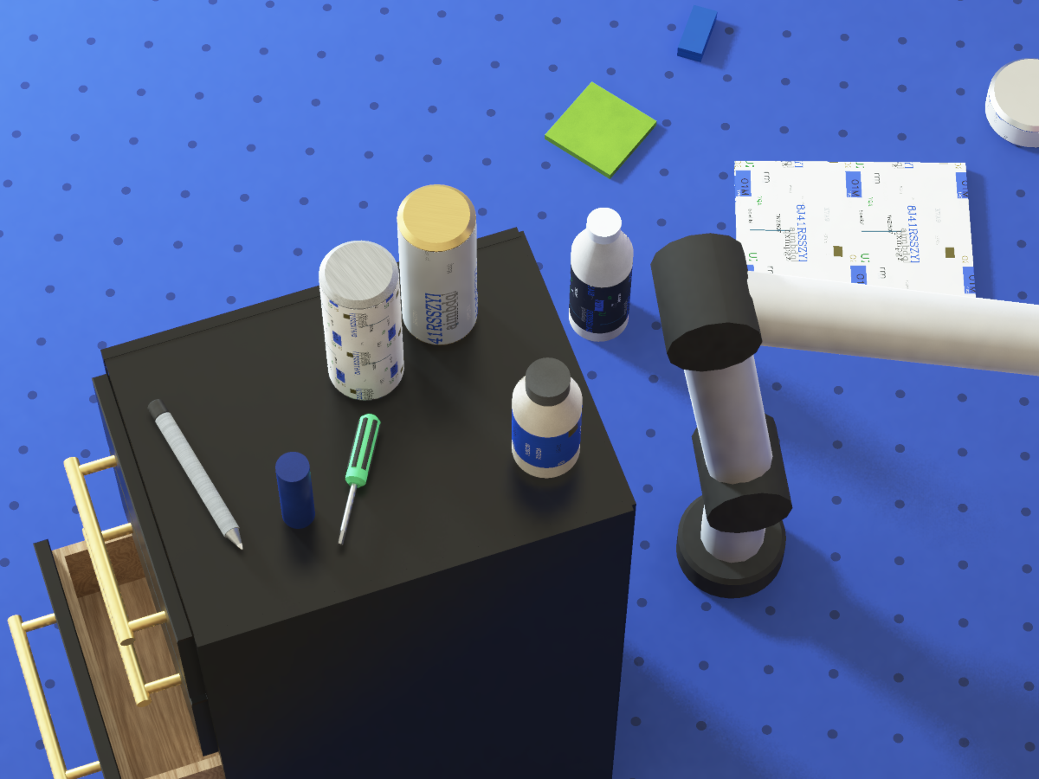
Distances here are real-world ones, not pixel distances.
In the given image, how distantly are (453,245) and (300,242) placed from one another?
816 mm

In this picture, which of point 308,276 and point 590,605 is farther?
point 308,276

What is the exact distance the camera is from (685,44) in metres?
2.894

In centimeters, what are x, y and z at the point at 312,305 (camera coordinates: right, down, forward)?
(-14.6, -5.9, 212.9)

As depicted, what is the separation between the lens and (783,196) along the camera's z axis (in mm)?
2814

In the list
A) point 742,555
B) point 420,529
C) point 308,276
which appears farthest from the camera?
point 308,276

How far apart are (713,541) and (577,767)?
25.9cm

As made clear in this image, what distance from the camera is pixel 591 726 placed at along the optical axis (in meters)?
2.371

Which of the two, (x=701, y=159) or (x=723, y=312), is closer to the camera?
(x=723, y=312)

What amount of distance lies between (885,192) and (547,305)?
0.769 m

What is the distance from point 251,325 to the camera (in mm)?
2122

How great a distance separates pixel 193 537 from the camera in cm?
204.0

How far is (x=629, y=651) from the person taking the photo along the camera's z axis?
2.601m

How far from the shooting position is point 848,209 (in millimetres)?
2808

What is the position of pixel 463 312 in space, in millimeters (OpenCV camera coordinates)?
(-39, -54, 2082)

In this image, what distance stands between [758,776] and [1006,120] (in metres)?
0.698

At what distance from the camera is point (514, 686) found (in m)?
2.247
